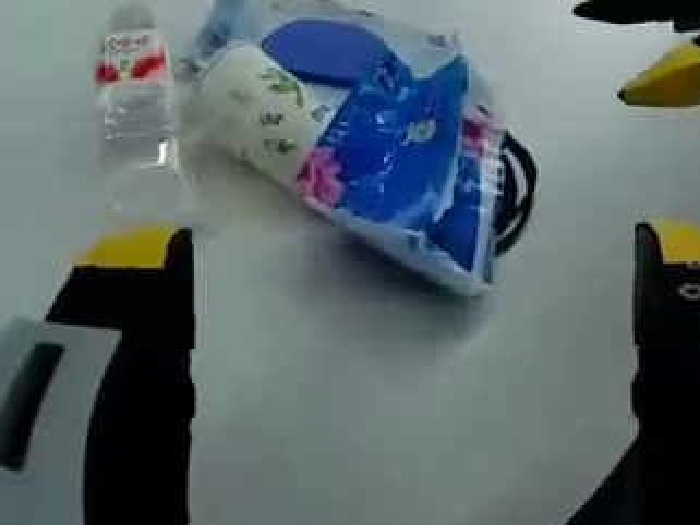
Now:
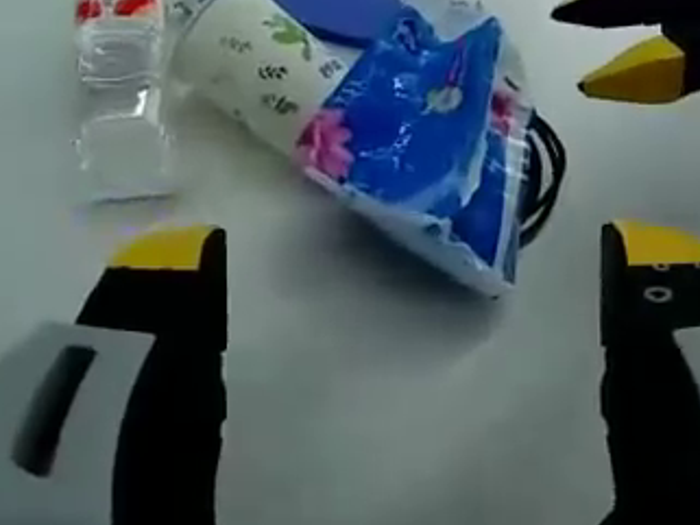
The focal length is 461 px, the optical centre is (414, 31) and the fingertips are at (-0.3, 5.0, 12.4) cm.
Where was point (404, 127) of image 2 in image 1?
[387, 157]
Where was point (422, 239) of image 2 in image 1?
[407, 251]
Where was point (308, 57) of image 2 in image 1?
[301, 104]
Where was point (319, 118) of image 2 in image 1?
[313, 156]
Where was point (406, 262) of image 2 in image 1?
[394, 272]
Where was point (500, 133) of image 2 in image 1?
[474, 156]
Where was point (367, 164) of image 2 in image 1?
[357, 191]
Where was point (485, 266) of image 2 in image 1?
[463, 271]
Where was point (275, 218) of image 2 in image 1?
[280, 241]
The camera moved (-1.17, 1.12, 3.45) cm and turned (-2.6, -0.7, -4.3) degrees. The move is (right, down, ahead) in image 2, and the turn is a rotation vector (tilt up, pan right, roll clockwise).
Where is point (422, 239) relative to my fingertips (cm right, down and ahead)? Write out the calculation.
Match in image 1: (407, 251)
Lens distortion: too large to triangulate
Estimated depth ≈ 15.5 cm
Right of the camera ≈ 0.3 cm
Down from the camera ≈ 7.5 cm
From the fingertips = (right, down, depth) - fingertips = (0.3, 7.5, 15.5) - (-0.3, 5.0, 12.4) = (0.6, 2.5, 3.1) cm
Would the fingertips close on that exact spot? no
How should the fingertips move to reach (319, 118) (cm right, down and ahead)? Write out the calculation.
Match in image 1: (313, 156)
Lens distortion: small
Without the rotation = (313, 156) rotated by (2.6, 0.7, 4.3) degrees = (312, 126)
Shift in y = 126 - 118 = 8 px, too small to triangulate
Estimated depth ≈ 18.0 cm
Right of the camera = (x - centre x) × depth / focal length = (319 - 414) × 18.0 / 461 = -3.7 cm
Down from the camera = (y - centre y) × depth / focal length = (118 - 31) × 18.0 / 461 = 3.4 cm
From the fingertips = (right, down, depth) - fingertips = (-3.7, 3.4, 18.0) - (-0.3, 5.0, 12.4) = (-3.4, -1.6, 5.6) cm
Would the fingertips close on that exact spot? no
